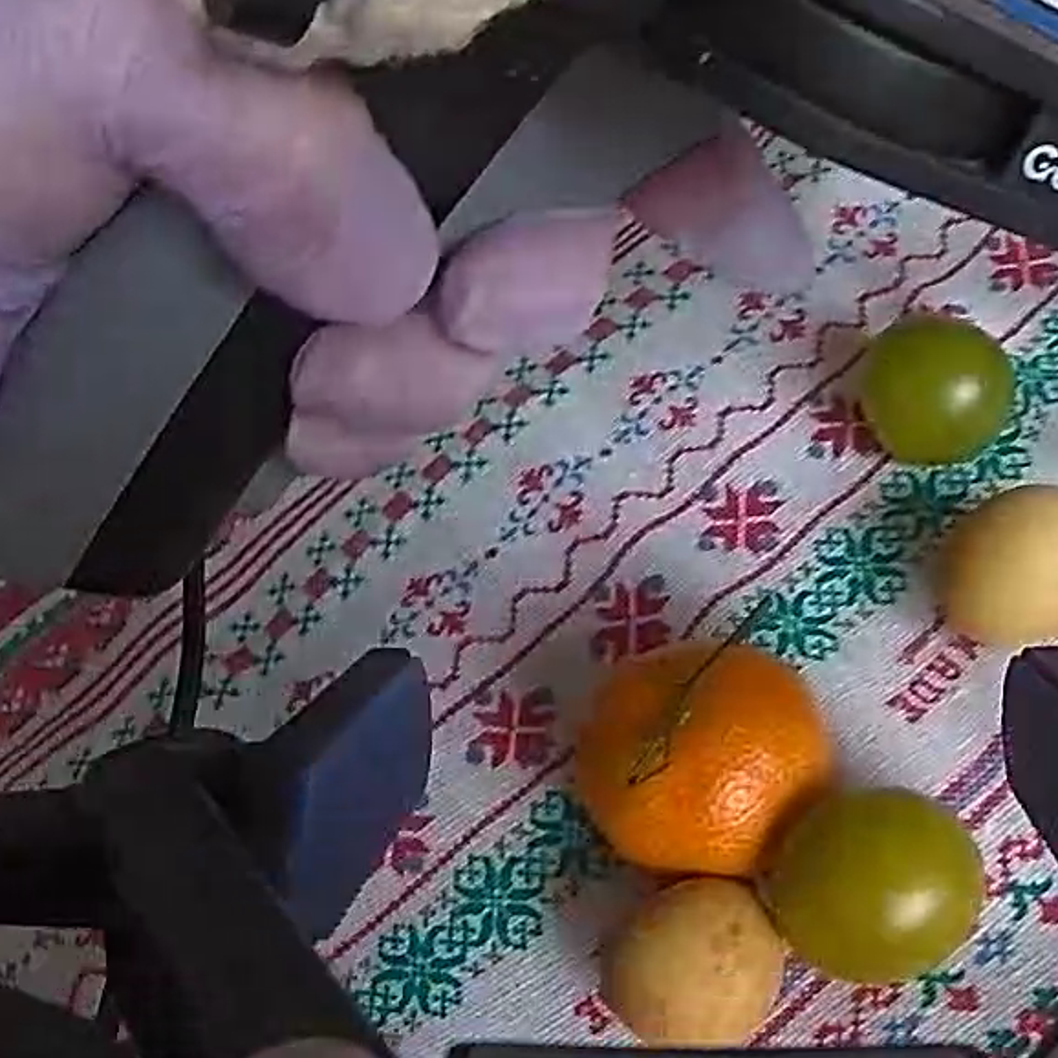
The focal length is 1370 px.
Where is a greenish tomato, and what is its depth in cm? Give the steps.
Position in the image: (928, 381)
Edge pixels: (876, 435), (994, 340)
Span in the image = √((994 - 876)² + (435 - 340)²) = 151 px
True span ≈ 2.8 cm
Distance = focal length · true span / span in the image = 1370 · 2.8 / 151 = 25.4 cm
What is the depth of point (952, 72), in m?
0.140
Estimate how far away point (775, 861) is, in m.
0.190
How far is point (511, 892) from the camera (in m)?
0.213
